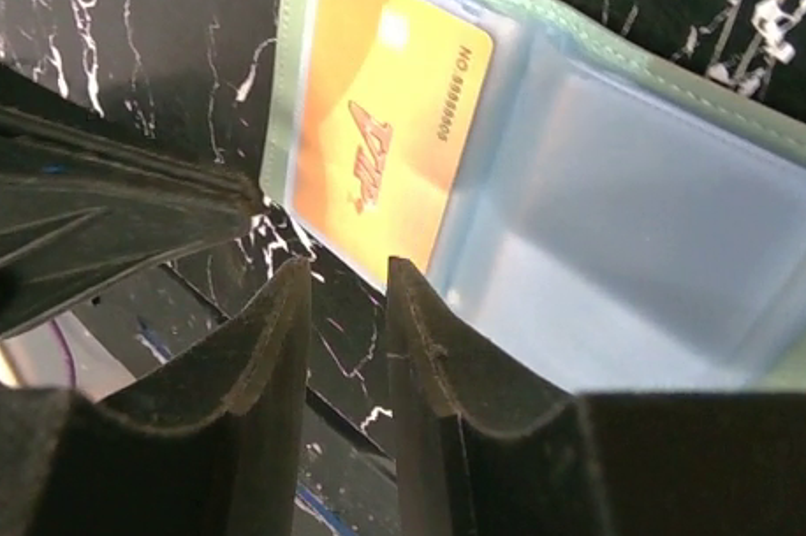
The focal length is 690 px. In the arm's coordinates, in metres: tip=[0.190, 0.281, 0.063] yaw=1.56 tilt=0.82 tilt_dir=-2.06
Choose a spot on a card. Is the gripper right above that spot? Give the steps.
Card: at (391, 134)
Spot straight below the gripper: (456, 207)
Offset right in the image ≈ -0.022 m
Offset up in the image ≈ 0.014 m
Image right, in the arm's axes = (cos(yaw), sin(yaw)) = (cos(1.56), sin(1.56)) = (0.011, 1.000)
Image up, in the arm's axes = (-sin(yaw), cos(yaw)) = (-1.000, 0.011)
Move = offset right × image right + offset up × image up = -0.022 × (0.011, 1.000) + 0.014 × (-1.000, 0.011) = (-0.014, -0.022) m
Target = tip + move = (0.190, 0.281) + (-0.014, -0.022) = (0.176, 0.259) m
Distance to move = √((-0.014)² + (-0.022)²) = 0.026 m
Lined up (within 0.02 m)? 0.026 ≥ 0.02, so no
